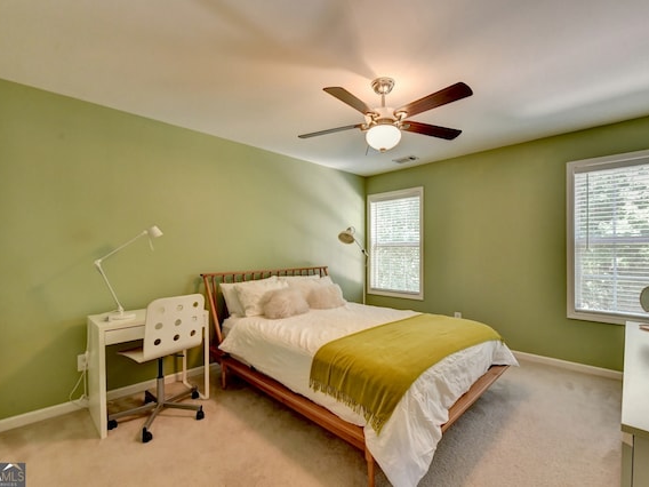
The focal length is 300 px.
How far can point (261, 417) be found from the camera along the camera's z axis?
245cm

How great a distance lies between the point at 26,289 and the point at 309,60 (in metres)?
2.77

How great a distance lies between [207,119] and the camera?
3013 millimetres

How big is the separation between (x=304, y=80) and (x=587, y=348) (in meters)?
3.91

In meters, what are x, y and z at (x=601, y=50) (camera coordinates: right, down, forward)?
(1.78, -1.23, 1.98)

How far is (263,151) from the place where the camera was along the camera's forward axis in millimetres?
3913

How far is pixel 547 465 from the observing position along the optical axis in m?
1.93

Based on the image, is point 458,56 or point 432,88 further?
point 432,88

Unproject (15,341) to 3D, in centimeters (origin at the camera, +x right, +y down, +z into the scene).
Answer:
(-238, 75, 229)

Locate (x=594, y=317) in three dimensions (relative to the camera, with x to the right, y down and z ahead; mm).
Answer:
(2836, 775, 3250)

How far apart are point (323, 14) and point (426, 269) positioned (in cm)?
367

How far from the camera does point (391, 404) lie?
5.45 feet

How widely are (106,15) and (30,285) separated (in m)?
2.07

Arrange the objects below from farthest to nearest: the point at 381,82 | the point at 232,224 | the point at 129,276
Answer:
1. the point at 232,224
2. the point at 129,276
3. the point at 381,82

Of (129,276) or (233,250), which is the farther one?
(233,250)

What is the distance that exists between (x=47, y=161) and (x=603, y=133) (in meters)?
5.25

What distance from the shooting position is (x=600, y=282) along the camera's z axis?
325 centimetres

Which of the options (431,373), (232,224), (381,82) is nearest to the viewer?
(431,373)

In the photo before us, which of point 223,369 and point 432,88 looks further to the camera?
point 223,369

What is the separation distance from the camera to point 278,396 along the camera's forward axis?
2.34 meters

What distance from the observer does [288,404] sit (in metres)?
2.27

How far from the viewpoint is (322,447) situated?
6.83 feet

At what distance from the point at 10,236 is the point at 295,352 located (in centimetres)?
235
